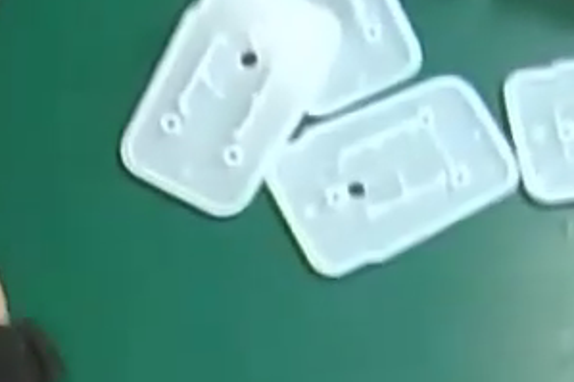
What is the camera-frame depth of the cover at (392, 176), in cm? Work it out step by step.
Opposite edges: (287, 227), (493, 118)
Actual size parallel to the image plane ≈ 6.8 cm
Apparent size = √((493 − 287)² + (227 − 118)²) = 233 px
Focal length ≈ 1130 px
Distance = focal length × actual size / apparent size = 1130 × 6.8 / 233 = 33.0 cm
